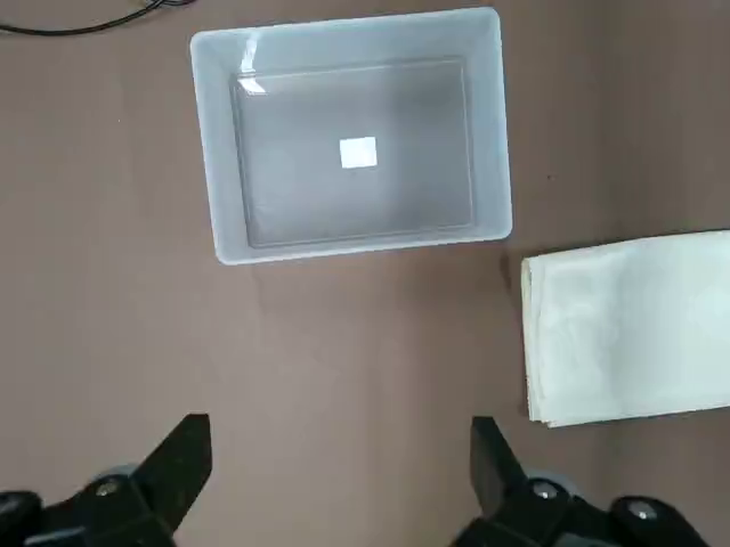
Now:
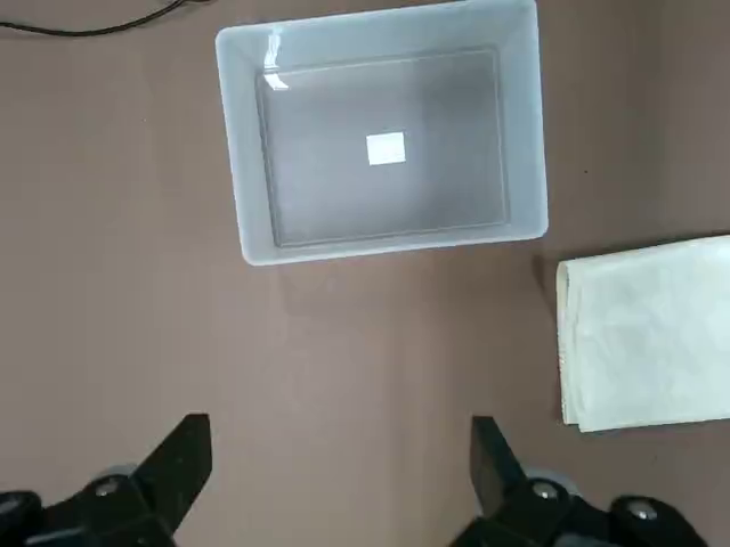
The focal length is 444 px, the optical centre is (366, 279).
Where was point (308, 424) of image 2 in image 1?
[283, 423]
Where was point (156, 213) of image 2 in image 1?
[130, 214]
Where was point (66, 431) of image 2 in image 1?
[34, 435]
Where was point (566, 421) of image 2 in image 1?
[531, 417]
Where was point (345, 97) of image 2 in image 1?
[318, 102]
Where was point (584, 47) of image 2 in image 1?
[545, 59]
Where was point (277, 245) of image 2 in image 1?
[251, 246]
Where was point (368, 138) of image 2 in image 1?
[341, 142]
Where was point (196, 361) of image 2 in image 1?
[170, 362]
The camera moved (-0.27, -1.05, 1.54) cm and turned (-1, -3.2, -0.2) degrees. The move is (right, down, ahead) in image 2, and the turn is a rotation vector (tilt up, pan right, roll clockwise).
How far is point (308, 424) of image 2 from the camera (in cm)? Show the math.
Same point in image 1: (283, 423)
Lens distortion: small
Corrected for the turn = (283, 423) rotated by (1, 3.2, 0.2) degrees = (308, 413)
Shift in y = 413 - 424 = -11 px
Pixels from centre = 413 - 279 = 134 px
Depth = (focal length * move down - pixels from centre * move ahead) / shift = (444 * (-1.05) - 134 * 1.54) / (-11) = (-466.2 - 206.36) / (-11) = -672.56 / (-11) = 61.1 cm
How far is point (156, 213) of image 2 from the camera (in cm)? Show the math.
Same point in image 1: (130, 214)
Lens distortion: small
Corrected for the turn = (130, 214) rotated by (1, 3.2, 0.2) degrees = (161, 207)
Shift in y = 207 - 213 = -6 px, too small to triangulate
Depth ≈ 56.9 cm
